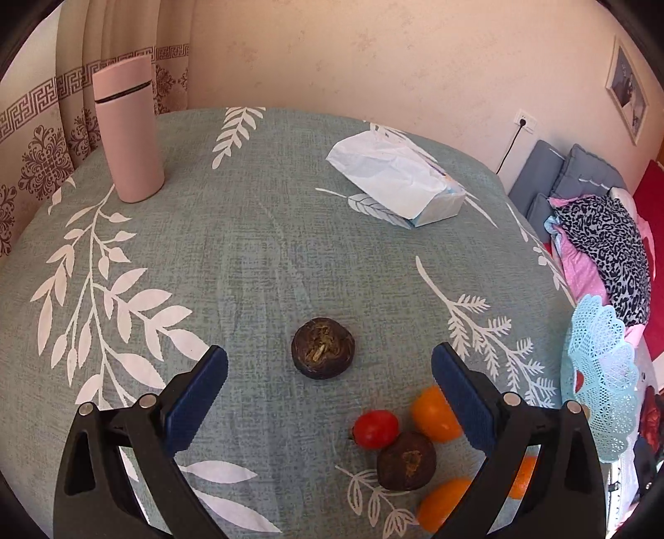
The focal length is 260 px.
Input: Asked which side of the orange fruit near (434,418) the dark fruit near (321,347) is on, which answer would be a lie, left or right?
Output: Right
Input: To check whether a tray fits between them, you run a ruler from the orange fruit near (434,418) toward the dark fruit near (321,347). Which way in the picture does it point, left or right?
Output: Left
